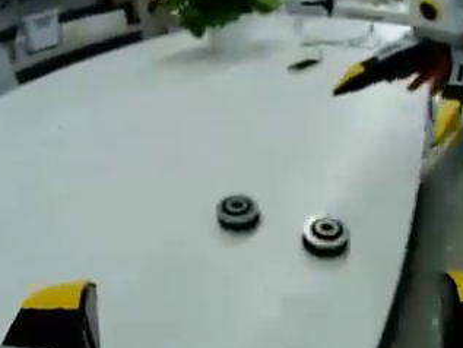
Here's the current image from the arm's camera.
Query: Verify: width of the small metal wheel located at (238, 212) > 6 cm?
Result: no
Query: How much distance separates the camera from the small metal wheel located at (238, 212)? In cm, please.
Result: 30.1 cm
